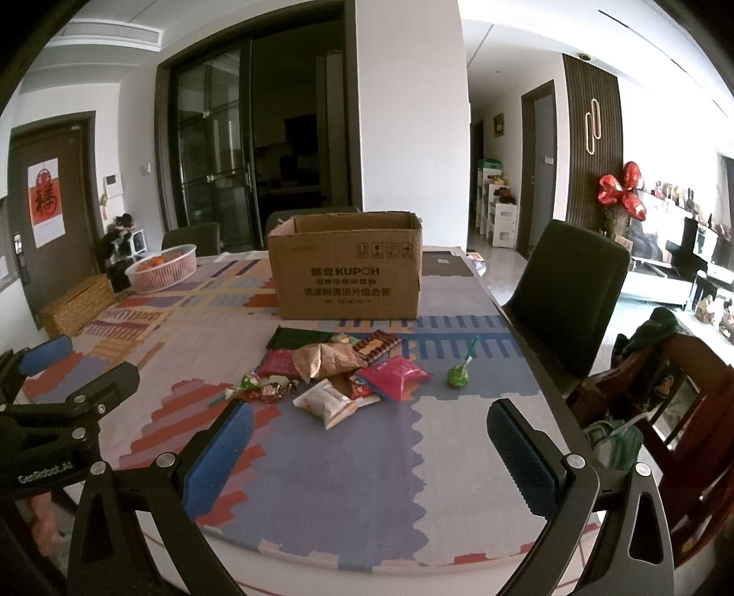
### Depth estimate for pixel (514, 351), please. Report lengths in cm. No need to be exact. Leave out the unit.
37

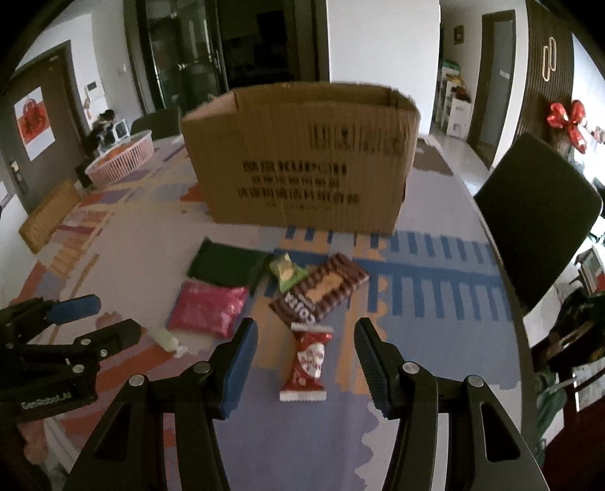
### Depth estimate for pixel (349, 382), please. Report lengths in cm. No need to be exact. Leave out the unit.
16

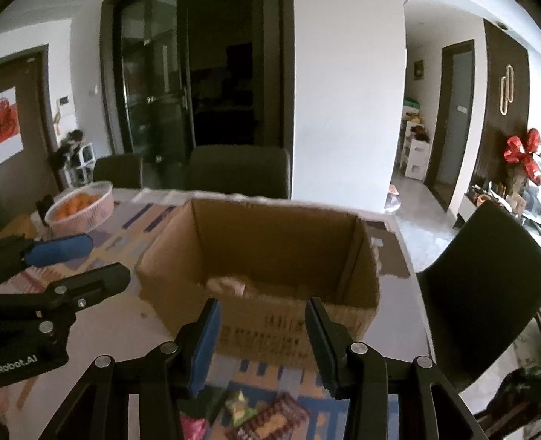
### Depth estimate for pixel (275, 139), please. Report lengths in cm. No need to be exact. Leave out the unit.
146

